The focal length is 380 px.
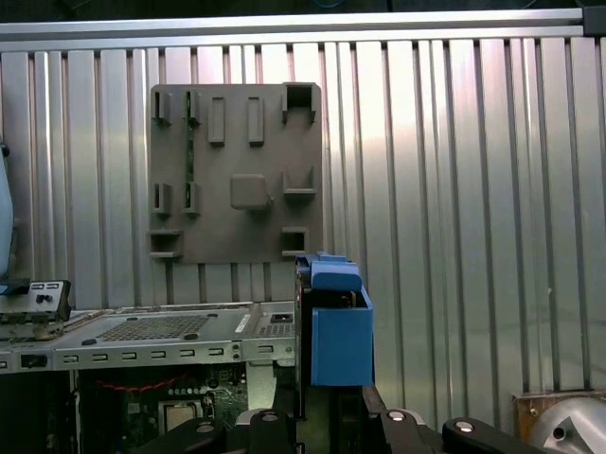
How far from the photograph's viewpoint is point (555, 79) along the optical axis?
1.554ft

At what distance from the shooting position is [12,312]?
1.034 ft

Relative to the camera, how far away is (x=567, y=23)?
47.8 centimetres

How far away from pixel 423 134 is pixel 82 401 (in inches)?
18.84

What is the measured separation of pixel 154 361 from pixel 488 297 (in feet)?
1.27

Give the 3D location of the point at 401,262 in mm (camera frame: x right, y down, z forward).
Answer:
(121, 39, 461)

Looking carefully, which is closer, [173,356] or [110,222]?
[173,356]

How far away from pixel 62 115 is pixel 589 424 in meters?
0.71

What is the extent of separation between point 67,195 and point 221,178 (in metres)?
0.19

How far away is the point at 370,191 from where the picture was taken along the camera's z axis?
1.515 ft

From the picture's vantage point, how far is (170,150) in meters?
0.45

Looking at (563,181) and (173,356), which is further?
(563,181)

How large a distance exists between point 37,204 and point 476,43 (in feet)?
1.91

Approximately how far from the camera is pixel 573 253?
18.42 inches

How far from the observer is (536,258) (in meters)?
0.47

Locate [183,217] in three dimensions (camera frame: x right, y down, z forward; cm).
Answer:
(-14.3, -1.7, 44.5)

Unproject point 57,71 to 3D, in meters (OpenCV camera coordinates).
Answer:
(-0.299, -0.194, 0.450)

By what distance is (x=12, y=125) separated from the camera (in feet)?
1.46

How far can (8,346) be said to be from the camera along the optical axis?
29.7 centimetres

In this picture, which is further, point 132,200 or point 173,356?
point 132,200

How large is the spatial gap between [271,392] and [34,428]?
311 mm
